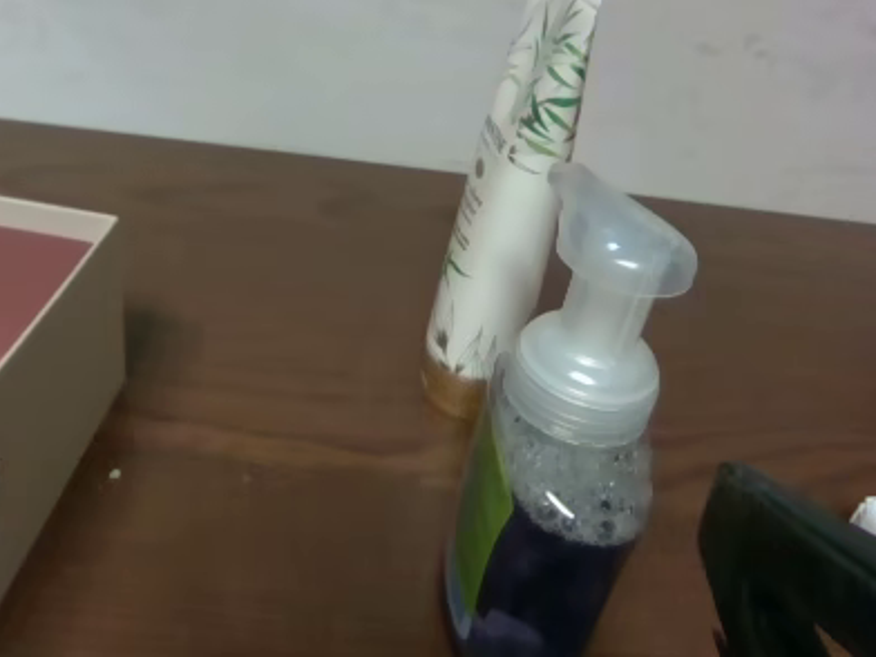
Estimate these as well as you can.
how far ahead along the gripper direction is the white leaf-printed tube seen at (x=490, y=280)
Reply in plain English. About 21.3 centimeters.
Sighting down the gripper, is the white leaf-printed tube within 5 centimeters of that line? nope
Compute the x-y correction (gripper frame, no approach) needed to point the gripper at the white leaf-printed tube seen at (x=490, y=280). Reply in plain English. Shift 6.4 centimeters right and 7.3 centimeters down.
